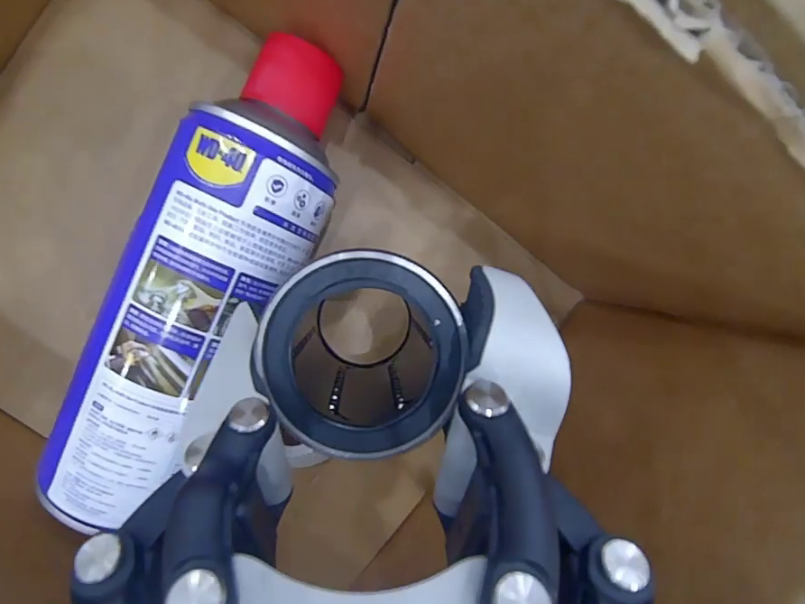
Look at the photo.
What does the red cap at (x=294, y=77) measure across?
Around 0.032 m, I'd say.
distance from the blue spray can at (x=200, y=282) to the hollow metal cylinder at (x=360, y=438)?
Roughly 0.079 m in a straight line.
